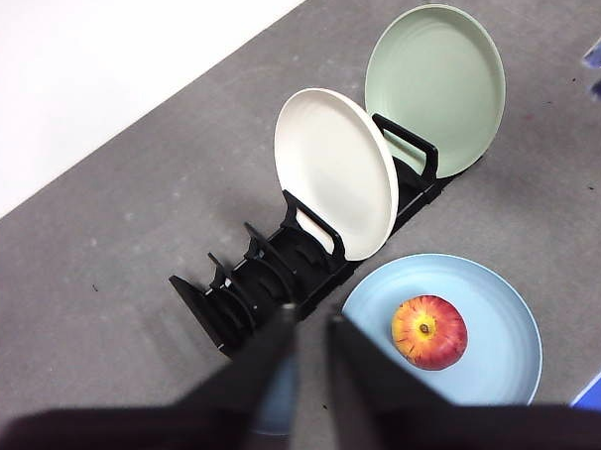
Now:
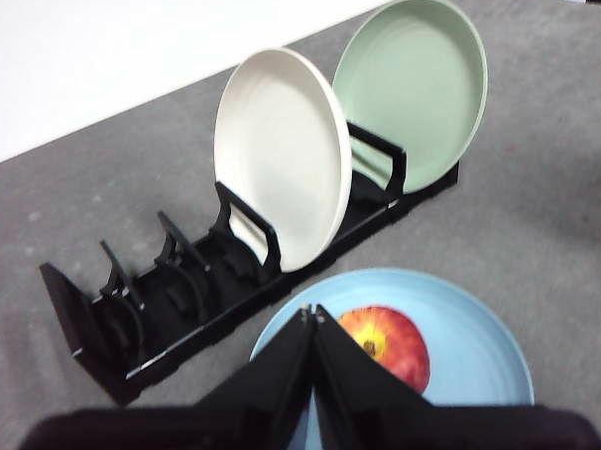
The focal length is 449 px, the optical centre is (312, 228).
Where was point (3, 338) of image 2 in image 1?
[144, 324]
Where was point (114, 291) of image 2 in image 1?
[221, 286]
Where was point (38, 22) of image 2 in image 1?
[87, 37]
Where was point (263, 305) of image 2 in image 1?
[334, 286]
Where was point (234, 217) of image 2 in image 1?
[300, 215]
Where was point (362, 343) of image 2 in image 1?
[418, 327]
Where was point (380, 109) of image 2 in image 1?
[411, 101]
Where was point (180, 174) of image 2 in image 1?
[240, 165]
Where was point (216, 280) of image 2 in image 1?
[295, 268]
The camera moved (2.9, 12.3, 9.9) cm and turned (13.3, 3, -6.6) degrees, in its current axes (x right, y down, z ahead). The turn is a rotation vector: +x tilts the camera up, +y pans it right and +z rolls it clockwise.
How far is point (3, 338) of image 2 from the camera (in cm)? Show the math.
In image 1: (144, 324)
Lens distortion: small
Without the rotation = (144, 324) rotated by (-13.3, -3, 6.6) degrees = (85, 420)
Disparity in x = 85 − 3 = 82 px
Pixels from centre = 85 − 312 = -227 px
Depth = (focal length × move right − pixels from centre × move ahead) ÷ disparity = (449 × 2.9 − (-227) × 9.9) ÷ 82 = (1302.1 − (-2247.3)) ÷ 82 = 3549.4 ÷ 82 = 43.3 cm
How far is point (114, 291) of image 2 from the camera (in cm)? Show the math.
In image 1: (221, 286)
Lens distortion: small
Without the rotation = (221, 286) rotated by (-13.3, -3, 6.6) degrees = (177, 385)
Disparity in y = 385 − 291 = 94 px
Pixels from centre = 385 − 228 = 157 px
Depth = (focal length × move down − pixels from centre × move ahead) ÷ disparity = (449 × 12.3 − 157 × 9.9) ÷ 94 = (5522.7 − 1554.3) ÷ 94 = 3968.4 ÷ 94 = 42.2 cm
